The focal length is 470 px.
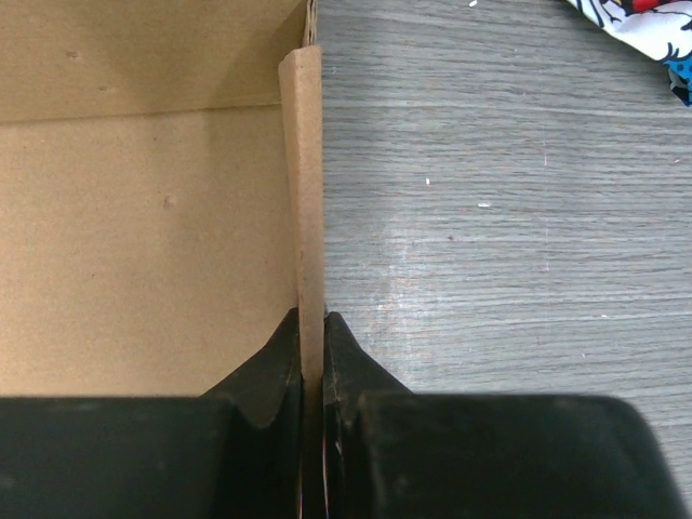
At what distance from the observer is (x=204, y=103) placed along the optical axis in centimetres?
13.4

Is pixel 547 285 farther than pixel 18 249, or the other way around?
pixel 547 285

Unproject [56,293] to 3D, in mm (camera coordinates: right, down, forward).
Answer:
(-86, 10, 134)

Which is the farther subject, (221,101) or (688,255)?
(688,255)

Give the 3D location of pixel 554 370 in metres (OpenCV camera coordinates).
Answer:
(0.077, 0.041, 0.177)

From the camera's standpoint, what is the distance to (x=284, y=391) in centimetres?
8.2

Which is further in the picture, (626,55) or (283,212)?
(626,55)

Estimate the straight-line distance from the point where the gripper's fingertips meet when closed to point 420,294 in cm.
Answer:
3.9

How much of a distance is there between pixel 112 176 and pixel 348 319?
0.281 ft

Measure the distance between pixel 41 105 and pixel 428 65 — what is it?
116mm

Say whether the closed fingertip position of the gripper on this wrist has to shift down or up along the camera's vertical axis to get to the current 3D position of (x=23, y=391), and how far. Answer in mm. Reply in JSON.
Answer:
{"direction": "down", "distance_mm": 21}

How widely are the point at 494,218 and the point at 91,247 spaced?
13.0 centimetres

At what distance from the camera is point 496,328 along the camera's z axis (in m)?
0.169

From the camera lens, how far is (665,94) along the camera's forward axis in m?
0.171

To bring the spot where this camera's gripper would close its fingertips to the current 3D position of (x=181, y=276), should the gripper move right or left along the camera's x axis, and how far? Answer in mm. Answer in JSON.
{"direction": "left", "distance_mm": 40}

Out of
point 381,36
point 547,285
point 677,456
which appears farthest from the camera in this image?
point 677,456

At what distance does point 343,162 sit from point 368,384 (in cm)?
8.3

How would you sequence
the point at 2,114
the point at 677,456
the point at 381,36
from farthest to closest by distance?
the point at 677,456
the point at 381,36
the point at 2,114

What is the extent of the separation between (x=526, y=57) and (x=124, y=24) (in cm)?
12.4

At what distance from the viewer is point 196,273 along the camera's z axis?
14.2 cm

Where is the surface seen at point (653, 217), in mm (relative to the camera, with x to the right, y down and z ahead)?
(113, -15, 177)

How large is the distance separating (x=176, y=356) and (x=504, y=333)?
4.45 inches

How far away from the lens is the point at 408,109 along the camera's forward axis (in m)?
0.152

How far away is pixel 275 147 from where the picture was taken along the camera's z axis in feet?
0.462

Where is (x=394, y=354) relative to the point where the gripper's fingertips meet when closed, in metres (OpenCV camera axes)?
(0.027, 0.013, 0.014)

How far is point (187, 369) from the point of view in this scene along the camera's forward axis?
5.72 inches

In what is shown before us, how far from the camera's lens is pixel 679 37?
0.488 ft
